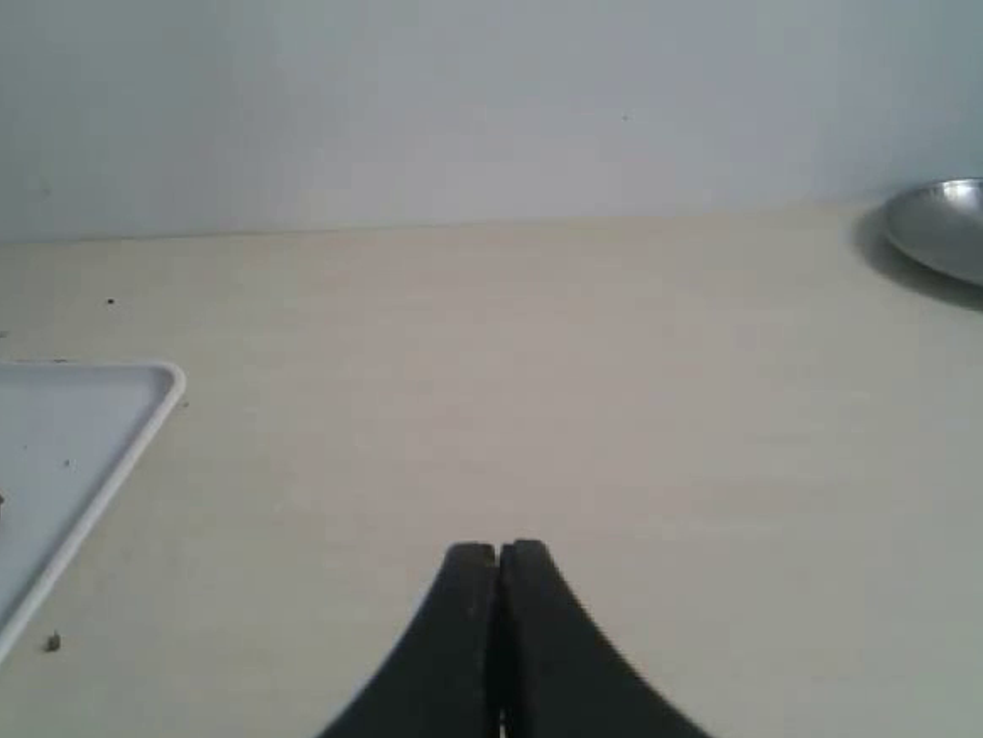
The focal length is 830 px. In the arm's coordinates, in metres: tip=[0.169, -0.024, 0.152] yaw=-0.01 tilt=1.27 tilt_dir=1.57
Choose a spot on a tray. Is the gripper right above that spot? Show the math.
Tray: pixel (53, 434)
Going straight down, the gripper lands: below the picture
Error right in the picture ≈ -0.239 m
Error up in the picture ≈ 0.273 m
Picture right, in the arm's axes = (cos(yaw), sin(yaw)) = (cos(-0.01), sin(-0.01)) = (1.000, -0.010)
Picture up, in the arm's axes = (-sin(yaw), cos(yaw)) = (0.010, 1.000)
Move = error right · picture right + error up · picture up = -0.239 · (1.000, -0.010) + 0.273 · (0.010, 1.000) = (-0.236, 0.275) m
Target = tip + move = (0.169, -0.024) + (-0.236, 0.275) = (-0.067, 0.251) m
Length of the move = √((-0.236)² + 0.275²) = 0.362 m
Lined up (within 0.02 m)? 0.362 ≥ 0.02, so no
